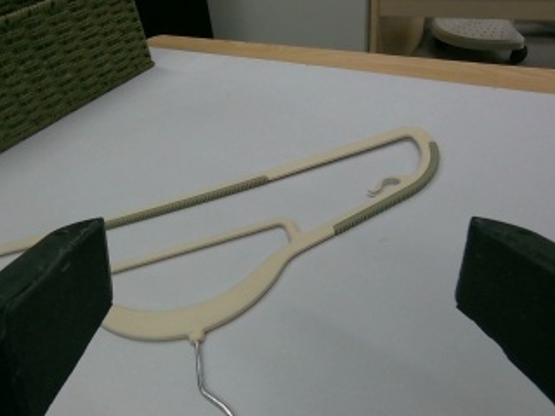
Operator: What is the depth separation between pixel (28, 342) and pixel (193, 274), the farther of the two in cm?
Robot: 18.1 centimetres
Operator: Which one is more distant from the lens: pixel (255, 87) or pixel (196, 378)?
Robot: Pixel (255, 87)
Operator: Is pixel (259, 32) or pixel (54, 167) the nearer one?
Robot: Pixel (54, 167)
